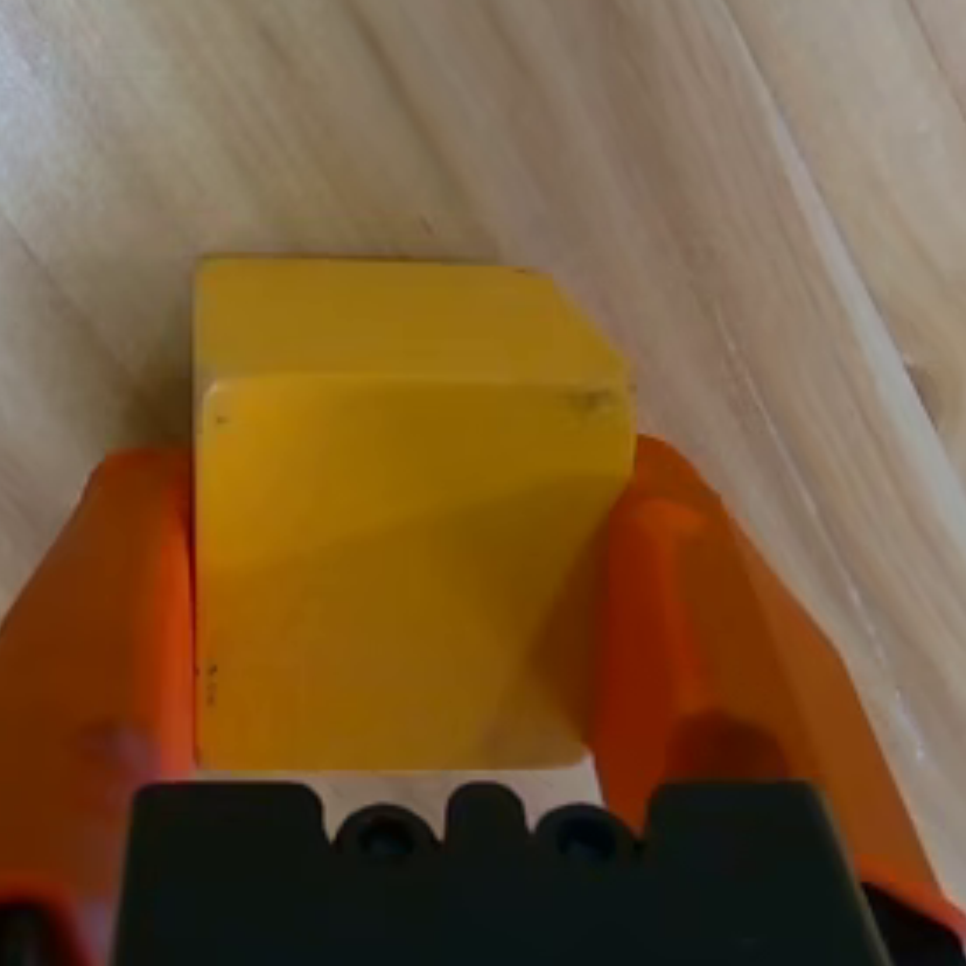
### Looking at the yellow cube, how wide is it? Measure in inches.
1.5 inches

### From where this photo was taken, how far away is the yellow cube? Measure in inches.
4.8 inches

